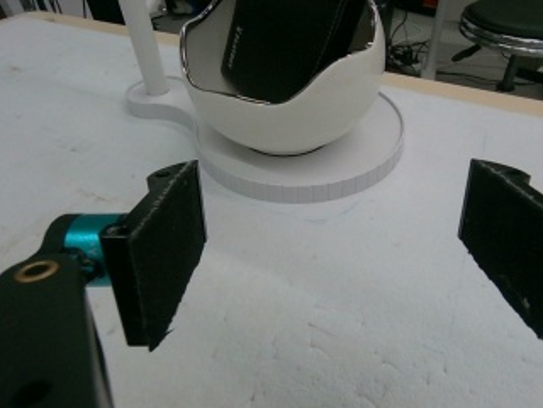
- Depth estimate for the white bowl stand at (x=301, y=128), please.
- 21.7 cm
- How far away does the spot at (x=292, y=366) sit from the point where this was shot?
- 16.9 cm
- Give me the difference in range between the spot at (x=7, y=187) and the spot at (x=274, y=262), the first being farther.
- 6.8 cm
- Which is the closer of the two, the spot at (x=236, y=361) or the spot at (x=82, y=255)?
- the spot at (x=82, y=255)
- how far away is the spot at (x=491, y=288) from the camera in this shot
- 18.9 cm
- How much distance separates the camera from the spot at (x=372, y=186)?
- 25.4 cm
